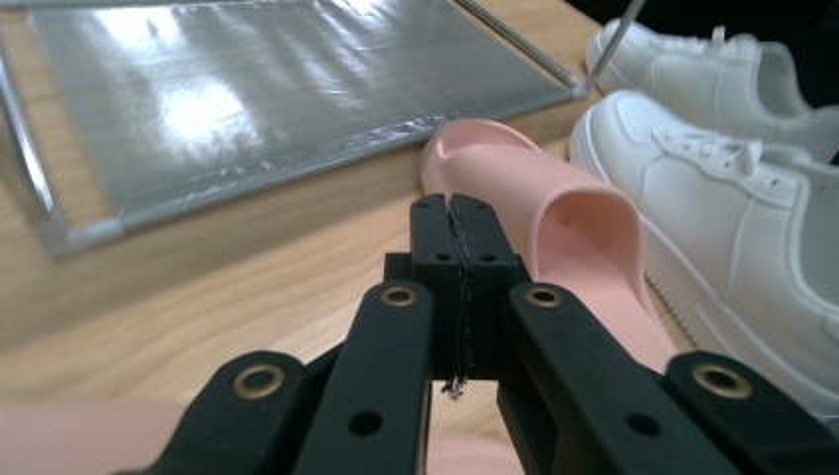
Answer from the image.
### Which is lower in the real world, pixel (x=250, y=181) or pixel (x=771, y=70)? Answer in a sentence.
Pixel (x=250, y=181) is lower.

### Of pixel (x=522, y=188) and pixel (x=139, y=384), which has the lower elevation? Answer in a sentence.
Pixel (x=139, y=384) is lower.

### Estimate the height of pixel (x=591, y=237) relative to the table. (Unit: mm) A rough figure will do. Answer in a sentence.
It's 28 millimetres up.

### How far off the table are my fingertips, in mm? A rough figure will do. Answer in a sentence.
The tips are 138 millimetres up.

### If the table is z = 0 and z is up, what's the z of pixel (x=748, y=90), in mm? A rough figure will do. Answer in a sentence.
It's 87 millimetres up.

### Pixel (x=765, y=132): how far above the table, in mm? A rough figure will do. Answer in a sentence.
Its height is 72 millimetres.

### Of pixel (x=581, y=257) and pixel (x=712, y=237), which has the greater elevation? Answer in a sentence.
Pixel (x=712, y=237) is higher.

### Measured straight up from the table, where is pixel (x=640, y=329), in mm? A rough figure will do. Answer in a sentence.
It's 30 millimetres up.

